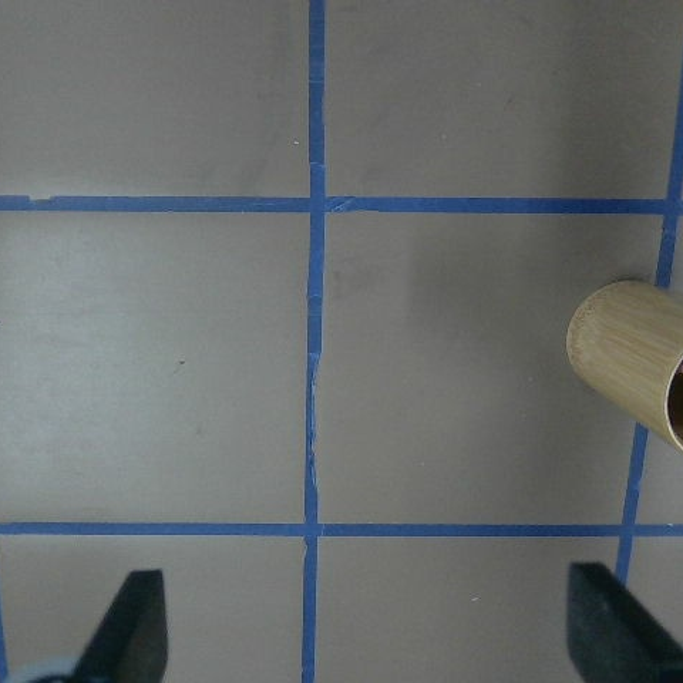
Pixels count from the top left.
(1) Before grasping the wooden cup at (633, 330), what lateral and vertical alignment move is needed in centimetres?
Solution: Translate 17 cm to the right and 4 cm up.
